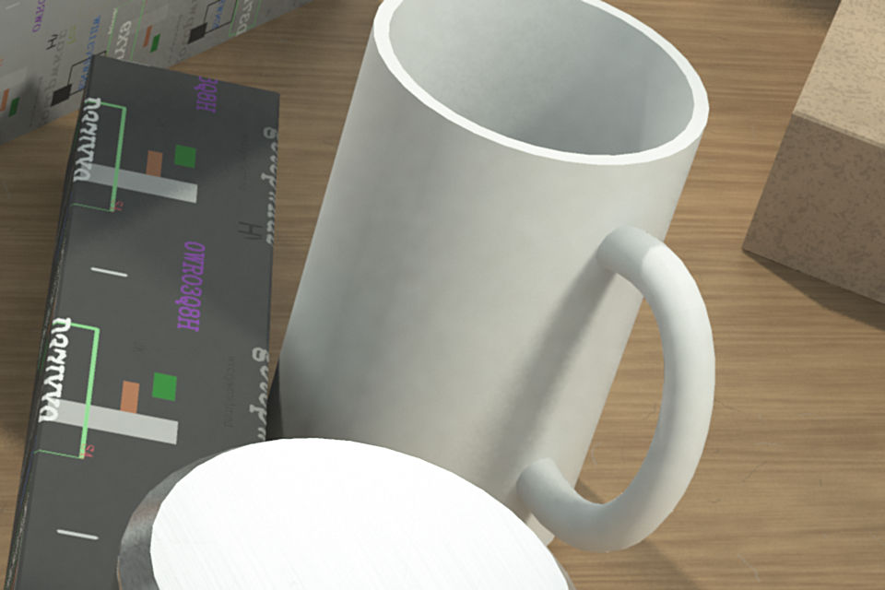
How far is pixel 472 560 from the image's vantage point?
467mm

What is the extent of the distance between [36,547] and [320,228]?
10.1cm

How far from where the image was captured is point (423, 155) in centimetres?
58.6

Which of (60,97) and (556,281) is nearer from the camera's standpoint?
(556,281)

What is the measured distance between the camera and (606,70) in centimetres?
63.7

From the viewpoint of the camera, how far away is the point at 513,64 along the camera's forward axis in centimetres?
64.2

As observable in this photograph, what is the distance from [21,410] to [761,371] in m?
0.19

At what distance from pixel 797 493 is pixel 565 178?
5.71 inches

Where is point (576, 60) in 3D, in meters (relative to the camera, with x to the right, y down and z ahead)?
(0.028, -0.050, 0.639)

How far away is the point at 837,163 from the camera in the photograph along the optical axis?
753 millimetres

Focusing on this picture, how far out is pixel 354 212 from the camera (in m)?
0.61

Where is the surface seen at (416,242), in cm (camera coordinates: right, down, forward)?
(-0.5, -1.0, 59.5)

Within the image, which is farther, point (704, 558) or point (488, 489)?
point (704, 558)

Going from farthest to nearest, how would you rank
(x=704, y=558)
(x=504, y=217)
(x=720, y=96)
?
(x=720, y=96), (x=704, y=558), (x=504, y=217)

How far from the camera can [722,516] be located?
2.231 ft

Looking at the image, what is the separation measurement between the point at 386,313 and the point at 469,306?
18 millimetres

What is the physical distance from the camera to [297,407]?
0.63 m

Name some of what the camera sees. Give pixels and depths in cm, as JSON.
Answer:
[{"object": "mug", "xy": [505, 258], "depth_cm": 59.1}]
